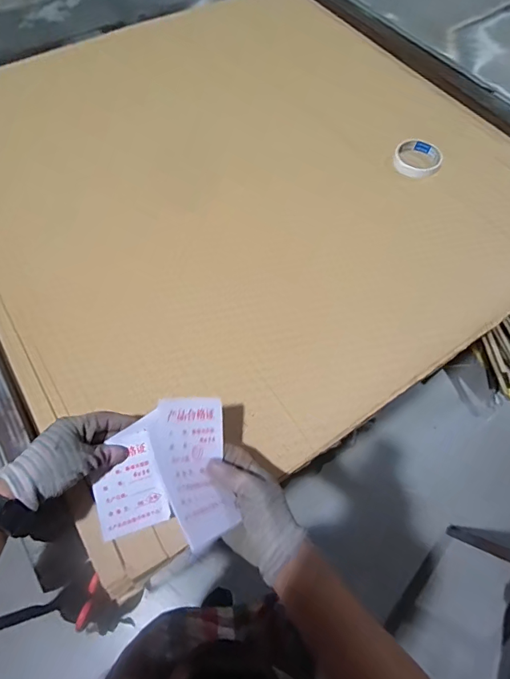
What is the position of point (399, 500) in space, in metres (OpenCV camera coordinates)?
(0.466, 0.524, 1.301)

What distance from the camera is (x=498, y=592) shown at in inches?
48.49

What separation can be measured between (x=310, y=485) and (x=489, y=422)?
672mm

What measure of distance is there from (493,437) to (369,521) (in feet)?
1.737

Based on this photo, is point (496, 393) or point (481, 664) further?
point (496, 393)

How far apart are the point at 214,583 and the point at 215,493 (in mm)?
953

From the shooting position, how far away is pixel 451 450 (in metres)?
1.361

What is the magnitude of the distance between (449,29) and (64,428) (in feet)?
4.607

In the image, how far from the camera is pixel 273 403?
556 millimetres

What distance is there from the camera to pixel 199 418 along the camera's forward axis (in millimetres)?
445

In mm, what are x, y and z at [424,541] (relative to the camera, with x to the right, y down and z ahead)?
(534, 636, 1264)

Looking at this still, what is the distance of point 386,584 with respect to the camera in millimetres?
1221

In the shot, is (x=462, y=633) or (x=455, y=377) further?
(x=455, y=377)

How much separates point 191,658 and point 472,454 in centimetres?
121.6

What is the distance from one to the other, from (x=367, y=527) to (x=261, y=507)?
1052 mm

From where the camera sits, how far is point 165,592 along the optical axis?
1166 mm

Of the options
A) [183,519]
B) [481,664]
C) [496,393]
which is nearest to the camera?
[183,519]

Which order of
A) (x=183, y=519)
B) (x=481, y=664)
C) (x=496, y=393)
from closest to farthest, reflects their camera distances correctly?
1. (x=183, y=519)
2. (x=481, y=664)
3. (x=496, y=393)

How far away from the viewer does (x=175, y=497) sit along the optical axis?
38.6 cm

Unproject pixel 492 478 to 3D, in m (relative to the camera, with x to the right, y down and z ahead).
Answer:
(0.789, 0.461, 1.334)

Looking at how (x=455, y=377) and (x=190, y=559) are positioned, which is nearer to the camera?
(x=190, y=559)

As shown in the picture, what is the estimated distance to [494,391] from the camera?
4.872 ft

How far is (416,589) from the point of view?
4.025 feet
